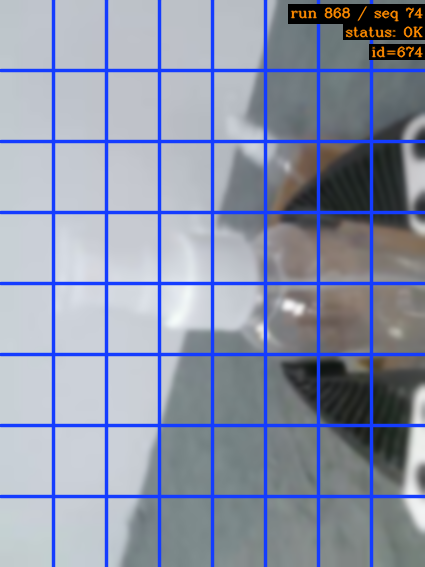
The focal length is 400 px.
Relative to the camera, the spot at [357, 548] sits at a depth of 32.2 cm.
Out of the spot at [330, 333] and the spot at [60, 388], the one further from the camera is the spot at [60, 388].
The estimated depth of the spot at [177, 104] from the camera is 46.1 cm.
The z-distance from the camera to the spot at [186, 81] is 46.1 cm.
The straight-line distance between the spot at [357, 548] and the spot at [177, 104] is 46.7 cm.
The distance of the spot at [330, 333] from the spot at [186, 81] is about 42.6 cm.
